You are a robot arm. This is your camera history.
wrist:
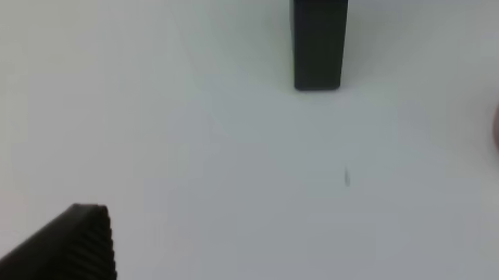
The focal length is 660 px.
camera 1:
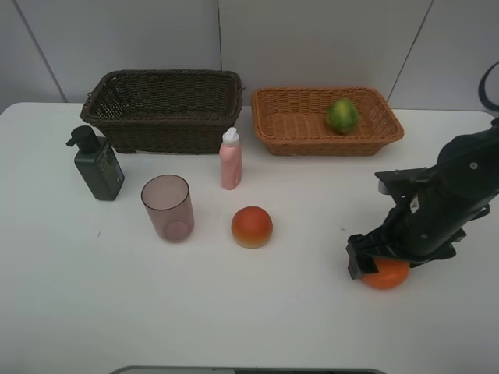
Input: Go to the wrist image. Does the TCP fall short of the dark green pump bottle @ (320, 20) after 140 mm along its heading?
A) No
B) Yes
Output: B) Yes
